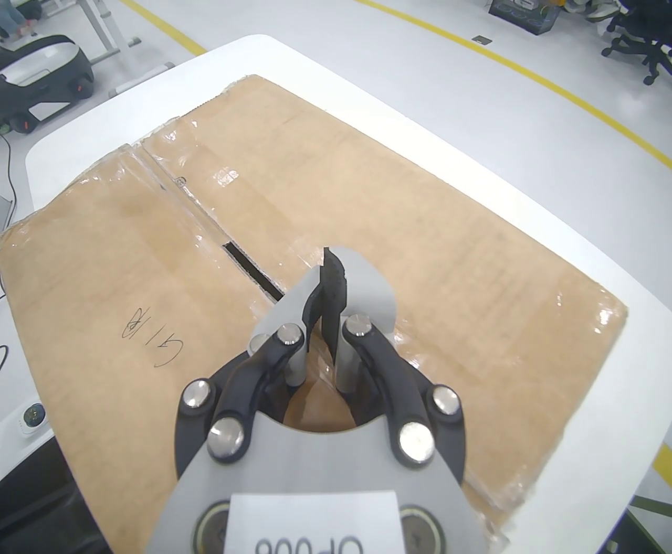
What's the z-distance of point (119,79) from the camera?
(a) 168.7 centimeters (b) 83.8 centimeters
a

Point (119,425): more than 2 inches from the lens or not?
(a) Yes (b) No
a

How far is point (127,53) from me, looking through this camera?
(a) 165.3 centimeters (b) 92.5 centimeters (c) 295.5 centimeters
a

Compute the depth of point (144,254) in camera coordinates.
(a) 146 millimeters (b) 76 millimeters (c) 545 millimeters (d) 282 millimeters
a

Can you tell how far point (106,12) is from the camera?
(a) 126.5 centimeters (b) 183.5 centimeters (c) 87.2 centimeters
a

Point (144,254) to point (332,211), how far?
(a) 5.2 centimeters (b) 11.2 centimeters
b

